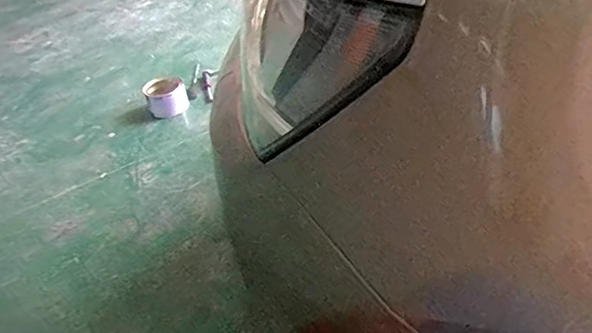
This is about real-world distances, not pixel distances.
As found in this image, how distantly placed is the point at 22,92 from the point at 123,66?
38.1cm

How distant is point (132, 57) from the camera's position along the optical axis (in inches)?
75.68

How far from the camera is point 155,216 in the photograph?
1282 millimetres

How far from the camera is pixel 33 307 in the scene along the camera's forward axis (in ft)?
3.574

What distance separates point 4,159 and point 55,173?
205 mm

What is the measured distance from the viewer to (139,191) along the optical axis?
4.359 feet

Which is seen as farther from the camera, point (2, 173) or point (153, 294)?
point (2, 173)

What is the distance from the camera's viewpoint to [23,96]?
1630 mm

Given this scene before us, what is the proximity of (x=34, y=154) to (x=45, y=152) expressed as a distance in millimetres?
30

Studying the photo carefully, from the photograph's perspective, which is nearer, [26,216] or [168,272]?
[168,272]

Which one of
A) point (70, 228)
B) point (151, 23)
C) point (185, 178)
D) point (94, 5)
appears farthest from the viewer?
point (94, 5)

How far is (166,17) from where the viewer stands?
91.01 inches

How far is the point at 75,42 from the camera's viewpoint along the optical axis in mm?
2103

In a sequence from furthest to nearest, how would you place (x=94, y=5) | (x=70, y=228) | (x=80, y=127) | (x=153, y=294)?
(x=94, y=5), (x=80, y=127), (x=70, y=228), (x=153, y=294)

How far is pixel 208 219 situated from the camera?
4.096 feet

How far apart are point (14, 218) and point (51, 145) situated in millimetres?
284

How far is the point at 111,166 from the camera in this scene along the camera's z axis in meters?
1.441

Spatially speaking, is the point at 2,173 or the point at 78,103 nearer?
the point at 2,173

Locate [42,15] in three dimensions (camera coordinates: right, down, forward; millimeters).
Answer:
(-1231, -732, 2353)

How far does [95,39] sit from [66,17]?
1.065ft

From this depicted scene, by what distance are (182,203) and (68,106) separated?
684mm

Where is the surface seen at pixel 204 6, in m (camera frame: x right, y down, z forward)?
(-0.444, -0.780, 2.365)

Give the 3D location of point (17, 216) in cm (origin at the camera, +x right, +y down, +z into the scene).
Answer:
(-74.9, 13.5, 130.7)
